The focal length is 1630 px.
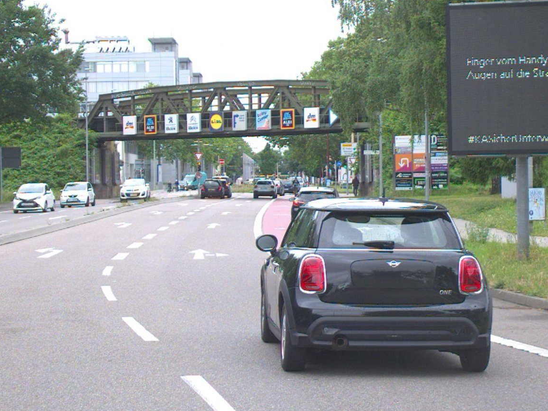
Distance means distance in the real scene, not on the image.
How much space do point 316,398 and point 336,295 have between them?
3.01ft

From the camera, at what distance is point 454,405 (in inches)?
454

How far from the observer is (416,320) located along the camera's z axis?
1222 cm

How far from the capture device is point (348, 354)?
12.2 meters

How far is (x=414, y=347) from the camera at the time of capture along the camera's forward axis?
1223 cm

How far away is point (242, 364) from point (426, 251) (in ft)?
7.59

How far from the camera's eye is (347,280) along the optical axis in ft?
40.6

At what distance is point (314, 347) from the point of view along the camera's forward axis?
12.4m

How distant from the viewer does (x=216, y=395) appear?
39.2 ft

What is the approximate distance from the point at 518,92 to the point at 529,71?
0.42 metres

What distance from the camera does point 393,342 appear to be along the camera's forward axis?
1221cm

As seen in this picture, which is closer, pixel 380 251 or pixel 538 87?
pixel 380 251

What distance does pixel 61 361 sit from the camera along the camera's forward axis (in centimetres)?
1420

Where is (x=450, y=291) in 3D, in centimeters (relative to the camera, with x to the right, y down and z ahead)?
(133, 64, 1235)

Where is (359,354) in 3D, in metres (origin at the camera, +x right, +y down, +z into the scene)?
(0.65, 1.12, 12.44)

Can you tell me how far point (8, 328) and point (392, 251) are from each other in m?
6.45

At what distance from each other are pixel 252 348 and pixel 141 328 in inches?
95.8

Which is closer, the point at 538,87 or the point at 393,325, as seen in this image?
the point at 393,325

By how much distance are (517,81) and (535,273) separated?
17.5 ft

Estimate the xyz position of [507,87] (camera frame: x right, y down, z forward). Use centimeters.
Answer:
(414, -209, 2901)

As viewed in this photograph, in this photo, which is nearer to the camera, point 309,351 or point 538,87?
point 309,351
